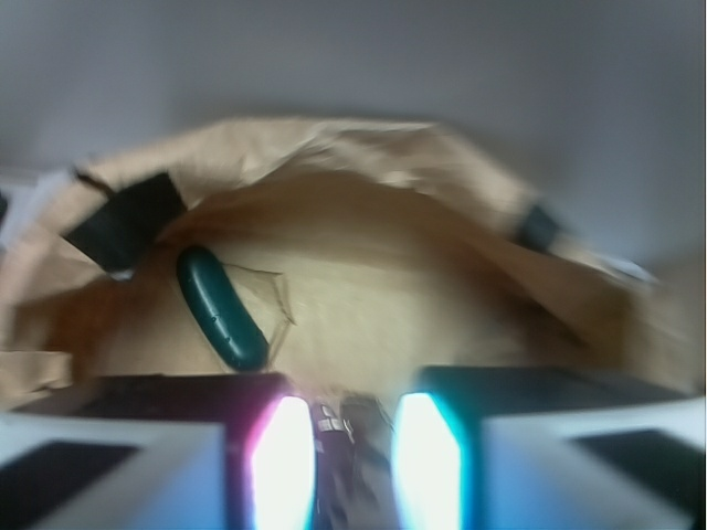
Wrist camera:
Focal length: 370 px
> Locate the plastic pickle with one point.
<222, 310>
